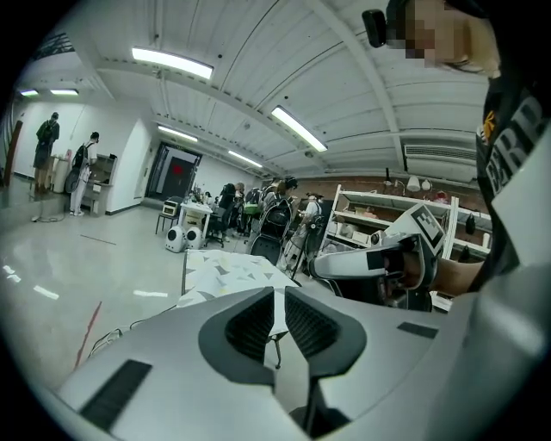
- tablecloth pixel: 225,270
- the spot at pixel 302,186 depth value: 433 centimeters.
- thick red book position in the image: Not in the image.
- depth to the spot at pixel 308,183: 415 centimeters.
